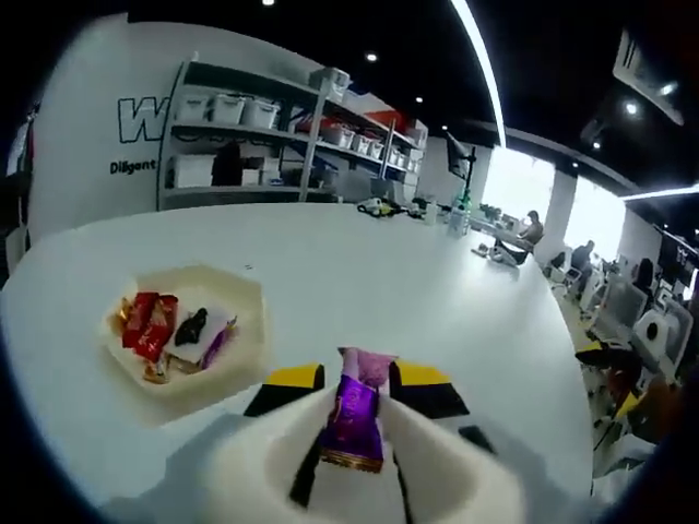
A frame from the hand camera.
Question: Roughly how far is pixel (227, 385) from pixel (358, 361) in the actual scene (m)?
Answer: Around 0.12 metres.

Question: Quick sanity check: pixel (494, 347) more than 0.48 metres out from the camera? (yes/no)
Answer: No.

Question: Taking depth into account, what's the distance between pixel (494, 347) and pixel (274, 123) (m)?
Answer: Roughly 2.95 metres.

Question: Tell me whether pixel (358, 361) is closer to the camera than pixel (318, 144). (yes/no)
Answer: Yes.

